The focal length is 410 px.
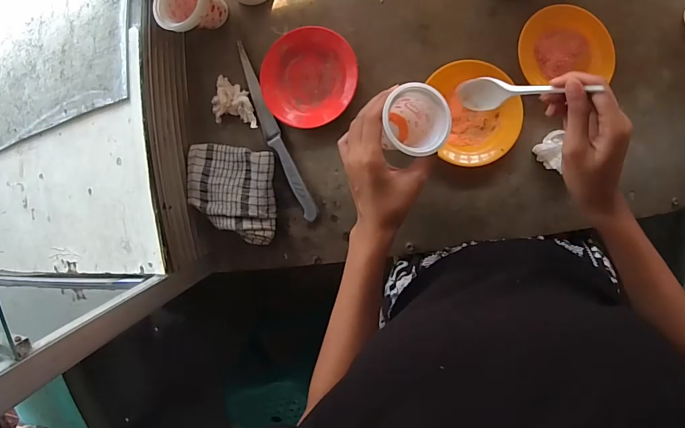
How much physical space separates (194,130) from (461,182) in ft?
1.196

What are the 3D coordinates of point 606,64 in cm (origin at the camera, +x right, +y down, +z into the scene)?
(31.3, -18.0, 39.9)

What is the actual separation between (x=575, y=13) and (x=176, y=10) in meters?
0.499

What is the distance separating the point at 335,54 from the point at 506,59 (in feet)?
0.677

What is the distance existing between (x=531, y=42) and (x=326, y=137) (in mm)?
276

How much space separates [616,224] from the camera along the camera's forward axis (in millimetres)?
294

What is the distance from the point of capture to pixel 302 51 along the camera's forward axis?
48.9 cm

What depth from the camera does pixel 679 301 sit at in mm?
268

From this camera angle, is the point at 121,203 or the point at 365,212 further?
the point at 121,203

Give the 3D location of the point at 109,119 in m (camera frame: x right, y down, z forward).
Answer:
(-0.308, -0.111, 0.464)

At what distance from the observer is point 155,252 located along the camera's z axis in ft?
1.531

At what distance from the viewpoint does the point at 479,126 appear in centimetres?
46.3

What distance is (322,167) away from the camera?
51.5 cm

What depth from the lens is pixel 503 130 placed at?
452 mm

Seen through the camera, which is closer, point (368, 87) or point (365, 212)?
point (365, 212)

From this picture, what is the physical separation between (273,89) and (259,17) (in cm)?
10.6

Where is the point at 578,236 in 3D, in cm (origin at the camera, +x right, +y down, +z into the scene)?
(30.7, 3.5, 48.0)

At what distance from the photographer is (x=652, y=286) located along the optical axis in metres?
0.278

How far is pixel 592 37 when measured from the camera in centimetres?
39.7

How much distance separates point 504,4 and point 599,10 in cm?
13.5
